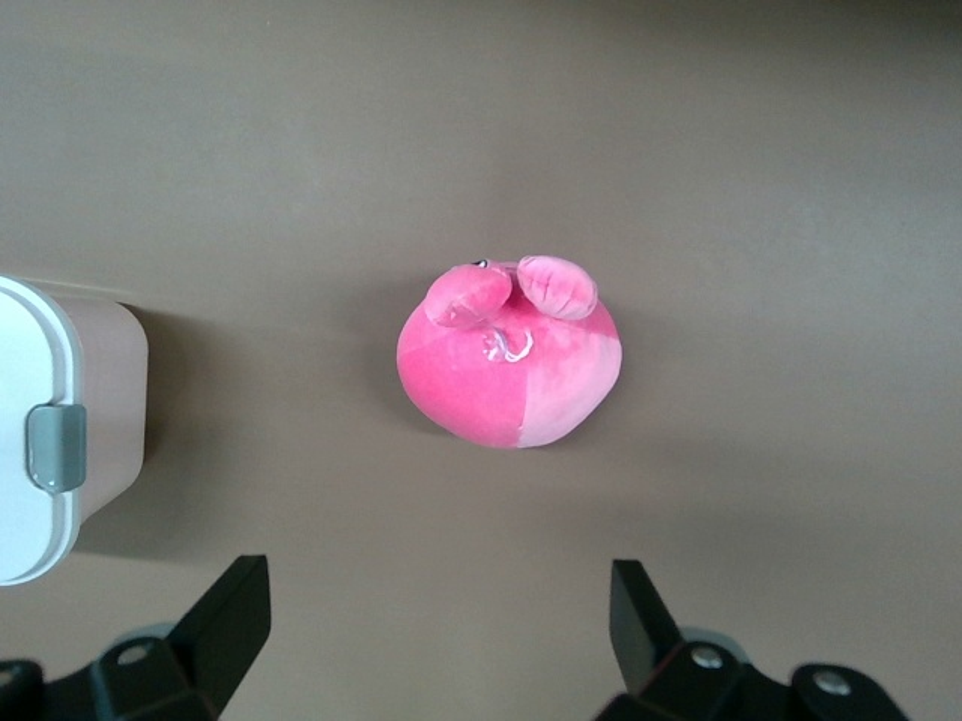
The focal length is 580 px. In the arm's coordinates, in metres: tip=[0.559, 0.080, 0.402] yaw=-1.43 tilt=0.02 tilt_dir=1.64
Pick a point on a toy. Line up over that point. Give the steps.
Toy: pixel (508, 349)
Where the gripper would land: (475, 400)
Gap right in the image ~ 0.025 m
Gap up in the image ~ 0.041 m
Image right, in the arm's axes = (cos(yaw), sin(yaw)) = (cos(-1.43), sin(-1.43)) = (0.140, -0.990)
Image up, in the arm's axes = (-sin(yaw), cos(yaw)) = (0.990, 0.140)
Move = gap right * image right + gap up * image up = 0.025 * (0.140, -0.990) + 0.041 * (0.990, 0.140) = (0.044, -0.019) m
Target = tip + move = (0.559, 0.080) + (0.044, -0.019) = (0.603, 0.061) m
Distance to move = sqrt(0.044**2 + (-0.019)**2) = 0.048 m
Lined up already (within 0.02 m)? 0.048 >= 0.02, so no
